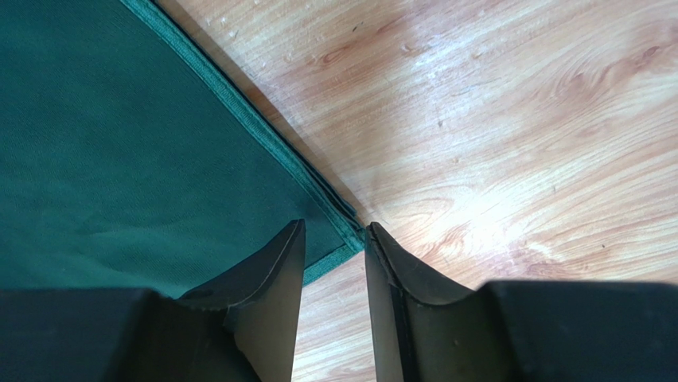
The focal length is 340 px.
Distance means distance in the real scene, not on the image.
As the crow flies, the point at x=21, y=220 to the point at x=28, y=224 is 0.4cm.
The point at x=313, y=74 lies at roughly 12.9cm from the camera.
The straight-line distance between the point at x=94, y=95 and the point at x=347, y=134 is 10.4cm.
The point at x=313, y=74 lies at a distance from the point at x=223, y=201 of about 7.5cm.
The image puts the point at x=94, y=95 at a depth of 13.8cm.
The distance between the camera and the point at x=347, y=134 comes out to 14.1cm.
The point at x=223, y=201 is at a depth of 16.3cm.
